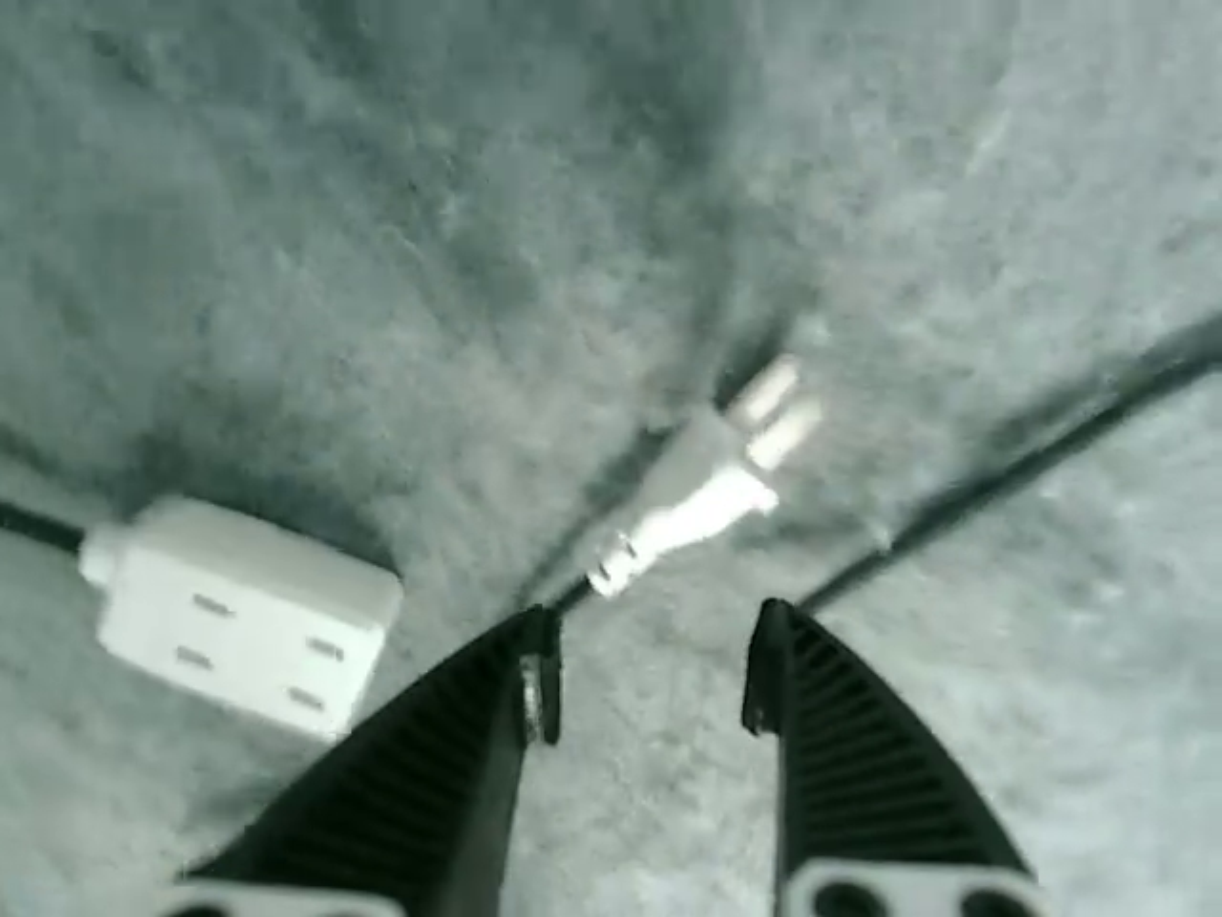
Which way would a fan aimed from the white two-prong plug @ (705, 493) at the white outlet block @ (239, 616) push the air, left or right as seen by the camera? Left
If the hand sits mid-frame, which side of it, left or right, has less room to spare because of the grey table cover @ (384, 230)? Left
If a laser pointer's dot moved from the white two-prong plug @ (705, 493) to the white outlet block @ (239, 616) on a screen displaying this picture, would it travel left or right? Left
